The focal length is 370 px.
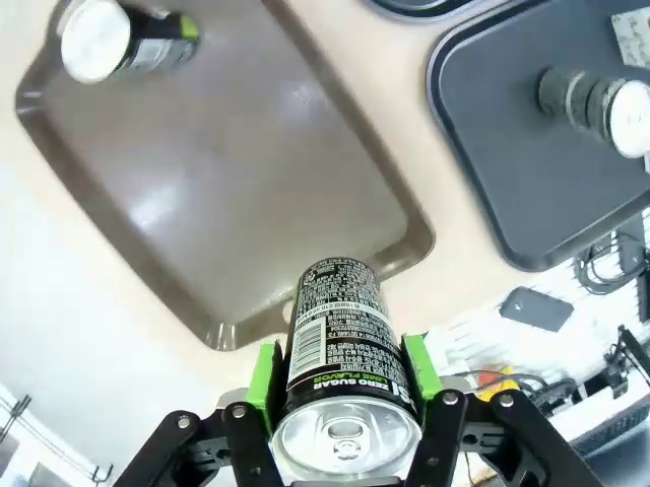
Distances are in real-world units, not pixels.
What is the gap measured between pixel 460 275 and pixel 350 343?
282mm

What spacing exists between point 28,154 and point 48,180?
0.140 feet

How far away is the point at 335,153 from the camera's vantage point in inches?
12.39

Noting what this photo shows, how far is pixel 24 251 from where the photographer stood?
1.291ft

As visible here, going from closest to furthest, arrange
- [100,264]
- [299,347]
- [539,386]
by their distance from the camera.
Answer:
[299,347], [100,264], [539,386]

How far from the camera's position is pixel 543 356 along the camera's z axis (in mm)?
663

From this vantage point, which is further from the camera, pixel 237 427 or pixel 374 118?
pixel 374 118

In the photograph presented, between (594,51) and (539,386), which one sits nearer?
(594,51)

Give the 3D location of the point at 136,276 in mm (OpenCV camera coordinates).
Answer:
(-205, 30, 366)

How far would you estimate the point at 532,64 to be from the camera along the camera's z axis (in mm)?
262

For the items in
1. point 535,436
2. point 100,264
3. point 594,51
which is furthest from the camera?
point 100,264

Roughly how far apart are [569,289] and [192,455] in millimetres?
681

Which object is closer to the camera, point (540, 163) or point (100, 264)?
point (540, 163)

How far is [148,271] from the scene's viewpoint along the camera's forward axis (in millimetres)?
373

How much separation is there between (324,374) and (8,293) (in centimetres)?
62.4

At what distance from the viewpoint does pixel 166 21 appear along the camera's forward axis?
0.206 meters

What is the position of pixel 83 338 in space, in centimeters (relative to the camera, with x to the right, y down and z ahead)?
(-37.3, 13.9, 47.3)

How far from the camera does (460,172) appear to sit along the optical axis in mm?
322

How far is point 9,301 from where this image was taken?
1.506 feet

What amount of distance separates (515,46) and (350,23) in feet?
0.475

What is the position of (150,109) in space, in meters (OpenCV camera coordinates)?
(-0.161, -0.129, 0.297)

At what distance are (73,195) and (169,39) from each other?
21.1 cm

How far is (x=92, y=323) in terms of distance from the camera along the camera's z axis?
0.450 m
